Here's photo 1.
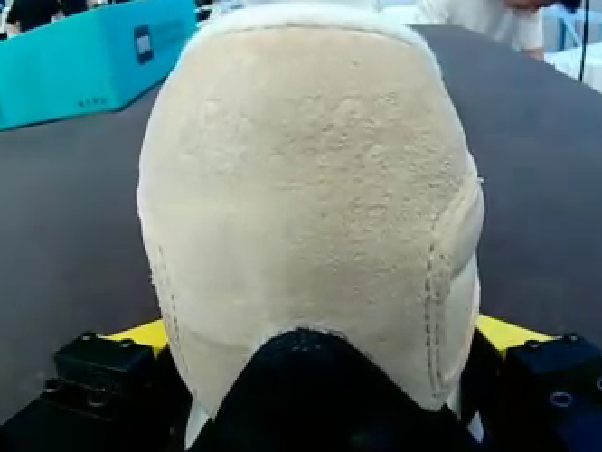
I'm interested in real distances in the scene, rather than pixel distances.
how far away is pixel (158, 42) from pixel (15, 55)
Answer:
about 240 millimetres
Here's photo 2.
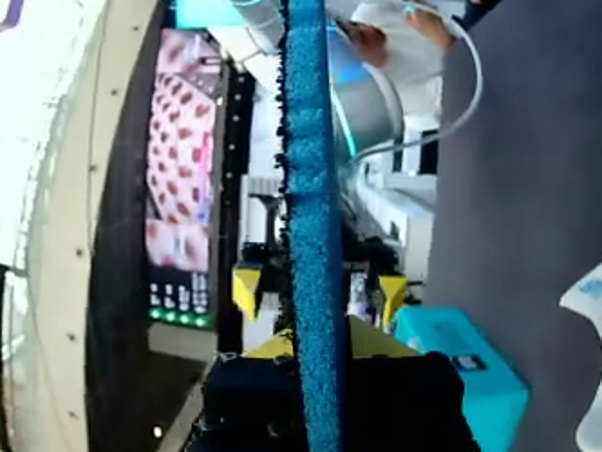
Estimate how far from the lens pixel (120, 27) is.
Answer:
about 4954 millimetres
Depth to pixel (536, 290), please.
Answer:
about 483 millimetres
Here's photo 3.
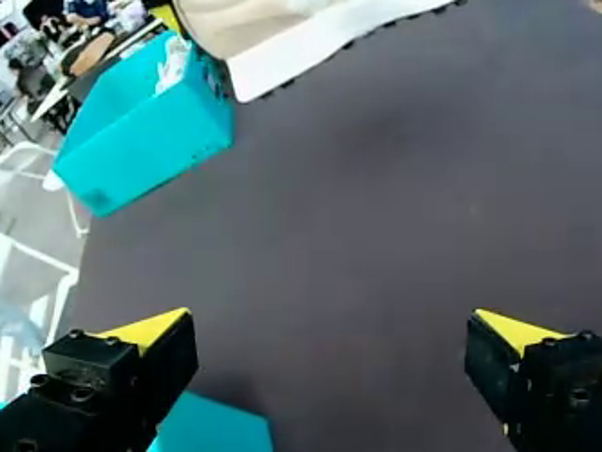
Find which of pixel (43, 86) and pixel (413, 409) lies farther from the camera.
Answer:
pixel (43, 86)
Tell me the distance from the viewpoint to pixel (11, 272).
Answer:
about 2361 millimetres
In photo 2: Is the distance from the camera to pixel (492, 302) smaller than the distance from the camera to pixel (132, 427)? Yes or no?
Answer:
yes
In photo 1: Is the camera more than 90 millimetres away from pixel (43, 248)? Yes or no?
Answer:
yes
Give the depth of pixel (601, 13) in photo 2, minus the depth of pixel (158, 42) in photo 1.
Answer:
-243 millimetres
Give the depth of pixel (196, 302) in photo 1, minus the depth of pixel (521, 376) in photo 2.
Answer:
-411 millimetres
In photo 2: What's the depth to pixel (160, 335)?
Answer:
about 6859 millimetres
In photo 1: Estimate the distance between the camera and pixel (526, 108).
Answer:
about 335 millimetres
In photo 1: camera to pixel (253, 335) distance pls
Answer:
about 73 millimetres
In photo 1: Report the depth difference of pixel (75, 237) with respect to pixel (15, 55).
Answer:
about -178 millimetres
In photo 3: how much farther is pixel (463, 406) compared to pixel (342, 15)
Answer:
about 35 millimetres
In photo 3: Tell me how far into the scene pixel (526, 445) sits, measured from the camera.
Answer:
about 65 millimetres
